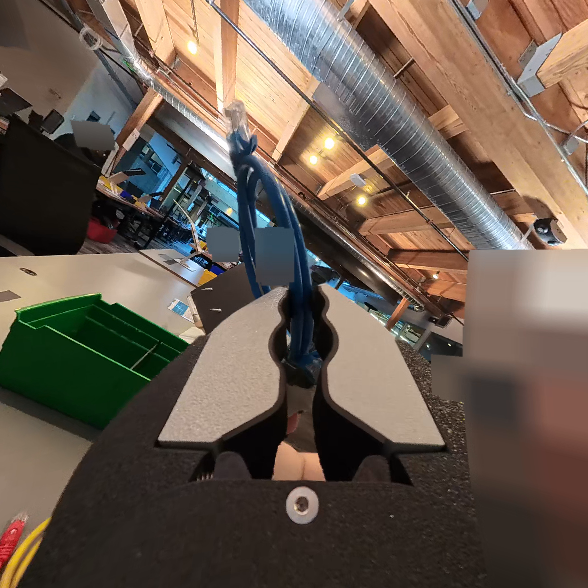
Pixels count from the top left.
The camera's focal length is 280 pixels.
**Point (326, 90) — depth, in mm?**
About 2527 millimeters

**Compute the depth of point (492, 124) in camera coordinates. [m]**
About 2.114 meters

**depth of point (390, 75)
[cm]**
About 222.9 centimeters

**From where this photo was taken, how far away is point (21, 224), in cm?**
About 115.8 centimeters

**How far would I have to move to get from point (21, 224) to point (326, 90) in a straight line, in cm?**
About 242.9 centimeters

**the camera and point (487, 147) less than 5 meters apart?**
Yes

